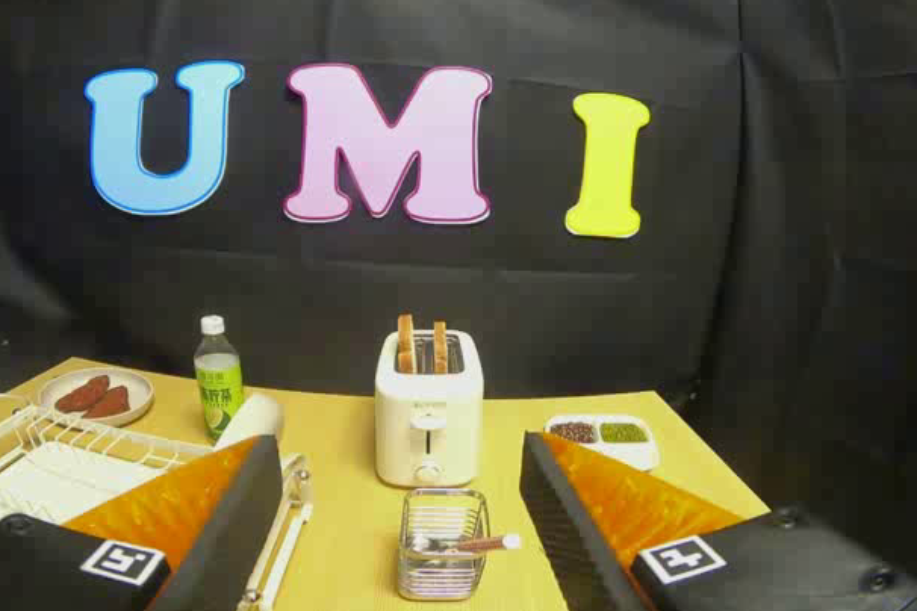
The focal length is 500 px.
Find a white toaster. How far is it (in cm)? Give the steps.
Location: (428, 401)
Edge pixels: (374, 408), (480, 408)
Apparent size = 480 − 374 = 106 px
Actual size ≈ 11.3 cm
Distance from the camera = focal length × actual size ÷ apparent size = 500 × 11.3 ÷ 106 = 53.3 cm
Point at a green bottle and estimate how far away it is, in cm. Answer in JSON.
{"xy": [220, 371], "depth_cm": 56.1}
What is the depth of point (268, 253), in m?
0.811
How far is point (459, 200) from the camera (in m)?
0.820
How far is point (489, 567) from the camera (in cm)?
38.0
